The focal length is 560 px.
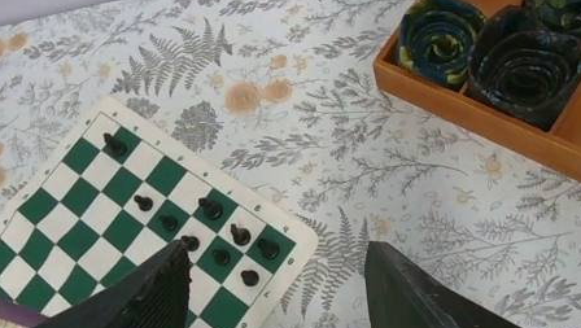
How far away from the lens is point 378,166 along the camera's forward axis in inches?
21.67

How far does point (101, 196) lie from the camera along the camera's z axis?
0.615 meters

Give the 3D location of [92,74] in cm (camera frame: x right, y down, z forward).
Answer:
(-24.5, -11.0, 69.3)

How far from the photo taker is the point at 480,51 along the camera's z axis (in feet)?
1.623

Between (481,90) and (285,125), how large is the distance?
0.672 ft

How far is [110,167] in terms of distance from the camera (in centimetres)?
62.8

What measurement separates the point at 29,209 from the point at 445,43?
485 mm

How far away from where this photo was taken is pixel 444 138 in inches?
21.46

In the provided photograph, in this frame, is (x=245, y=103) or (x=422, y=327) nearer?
(x=422, y=327)

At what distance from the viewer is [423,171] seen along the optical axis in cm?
53.7

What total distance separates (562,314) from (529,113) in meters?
0.167

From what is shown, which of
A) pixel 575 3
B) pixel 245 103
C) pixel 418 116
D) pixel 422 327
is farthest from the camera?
pixel 245 103

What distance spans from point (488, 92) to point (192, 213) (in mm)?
307

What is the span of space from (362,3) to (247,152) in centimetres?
21.3

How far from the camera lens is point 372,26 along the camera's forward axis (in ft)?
2.031

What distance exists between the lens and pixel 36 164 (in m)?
0.657

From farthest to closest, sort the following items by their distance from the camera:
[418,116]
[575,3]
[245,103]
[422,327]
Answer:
1. [245,103]
2. [418,116]
3. [575,3]
4. [422,327]

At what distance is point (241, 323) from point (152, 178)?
19.2 cm

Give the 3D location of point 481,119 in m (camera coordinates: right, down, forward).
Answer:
(0.171, -0.039, 0.506)

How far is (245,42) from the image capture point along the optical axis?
2.145ft

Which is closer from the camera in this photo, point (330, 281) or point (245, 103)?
point (330, 281)

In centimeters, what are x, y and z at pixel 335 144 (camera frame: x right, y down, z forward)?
(4.5, -1.9, 57.2)
